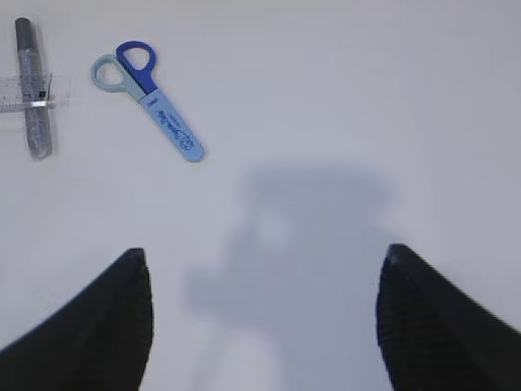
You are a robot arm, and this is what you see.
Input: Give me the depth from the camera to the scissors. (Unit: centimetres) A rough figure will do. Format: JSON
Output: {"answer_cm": 39}
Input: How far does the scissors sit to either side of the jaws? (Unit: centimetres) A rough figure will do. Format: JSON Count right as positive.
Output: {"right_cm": -9}
